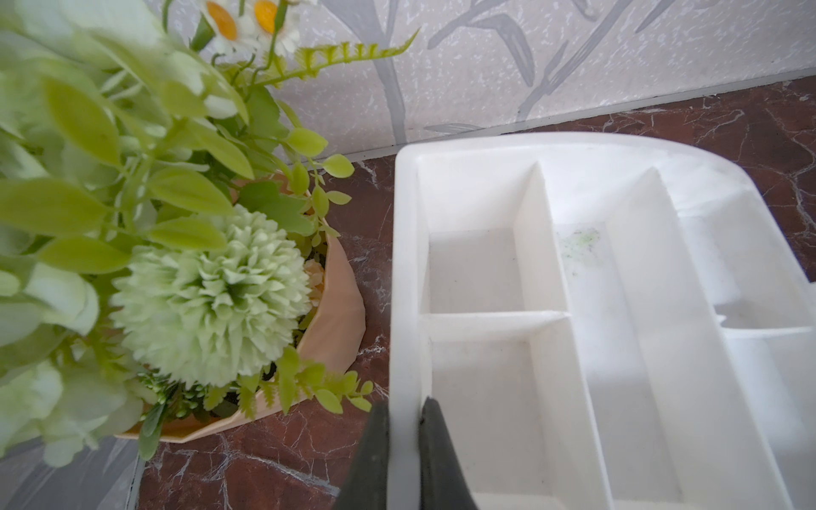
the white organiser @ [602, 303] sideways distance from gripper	0.102 m to the right
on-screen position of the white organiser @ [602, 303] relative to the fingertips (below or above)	above
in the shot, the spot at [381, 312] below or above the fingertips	above
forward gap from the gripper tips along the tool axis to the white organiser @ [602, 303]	0.060 m
